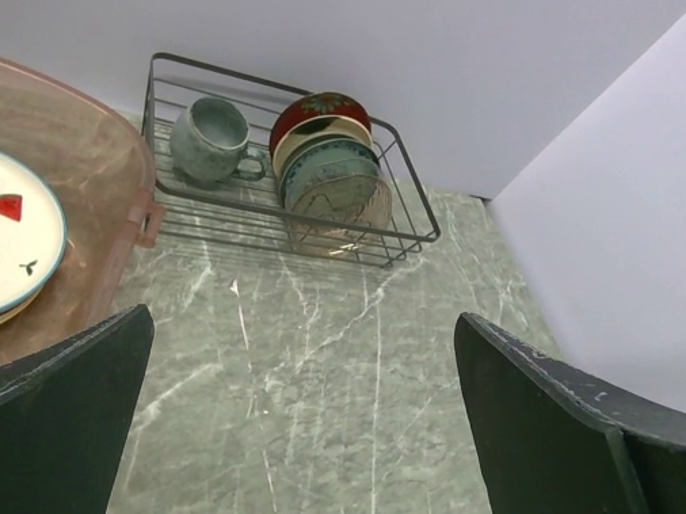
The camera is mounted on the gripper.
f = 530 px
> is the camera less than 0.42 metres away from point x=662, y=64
No.
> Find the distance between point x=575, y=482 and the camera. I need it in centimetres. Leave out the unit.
7.8
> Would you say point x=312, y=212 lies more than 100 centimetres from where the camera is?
No.
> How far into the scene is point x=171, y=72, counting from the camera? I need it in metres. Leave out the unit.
0.711
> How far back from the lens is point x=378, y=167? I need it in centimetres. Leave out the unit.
76.9
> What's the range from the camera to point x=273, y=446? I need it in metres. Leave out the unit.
0.556
